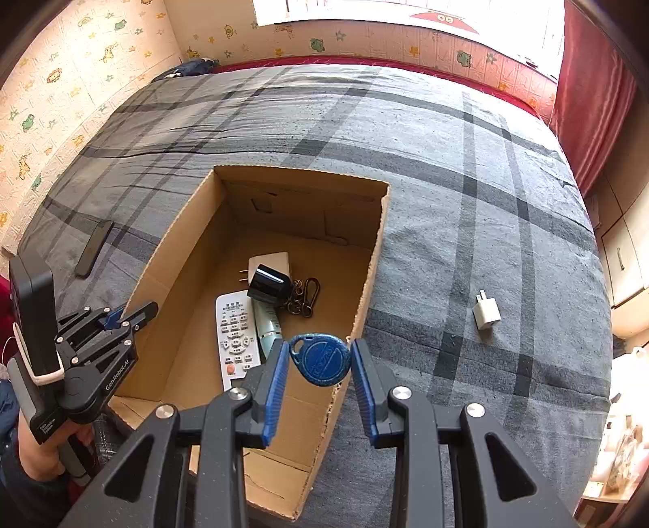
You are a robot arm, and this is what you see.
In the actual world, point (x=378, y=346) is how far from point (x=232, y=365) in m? 0.161 metres
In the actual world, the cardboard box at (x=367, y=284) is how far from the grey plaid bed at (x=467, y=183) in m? 0.340 metres
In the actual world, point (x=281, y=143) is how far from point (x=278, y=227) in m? 0.234 metres
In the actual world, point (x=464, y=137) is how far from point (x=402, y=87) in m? 0.266 metres
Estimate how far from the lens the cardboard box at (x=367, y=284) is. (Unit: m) 0.175 metres
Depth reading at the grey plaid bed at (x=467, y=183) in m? 0.361 metres
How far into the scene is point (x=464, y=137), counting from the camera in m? 0.422 metres
